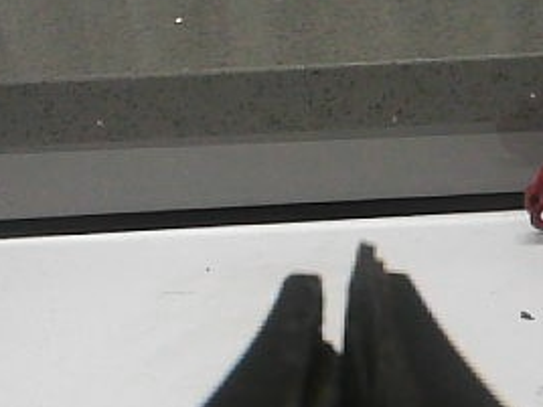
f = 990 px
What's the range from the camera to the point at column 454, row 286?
Depth: 0.508 metres.
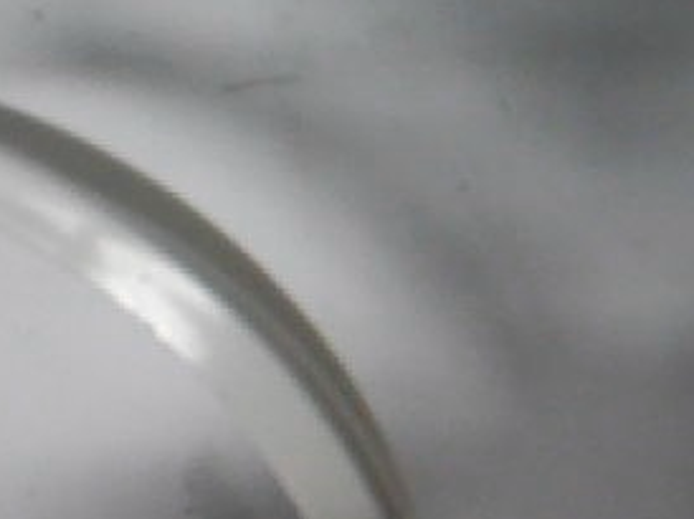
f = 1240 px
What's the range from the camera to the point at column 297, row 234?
Depth: 0.159 metres.
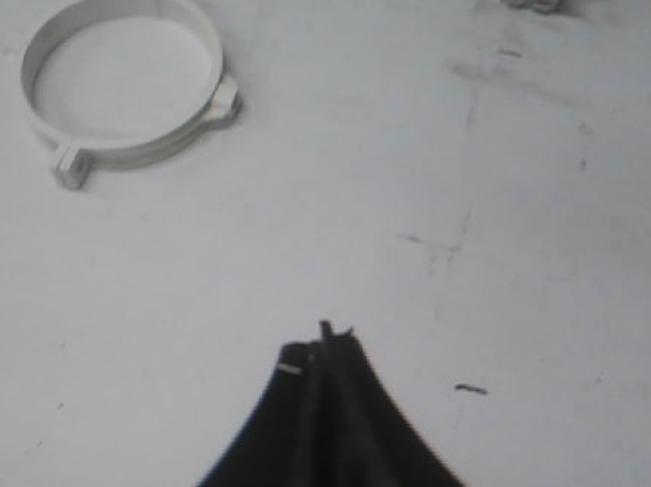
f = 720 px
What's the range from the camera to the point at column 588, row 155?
Depth: 0.424 metres.
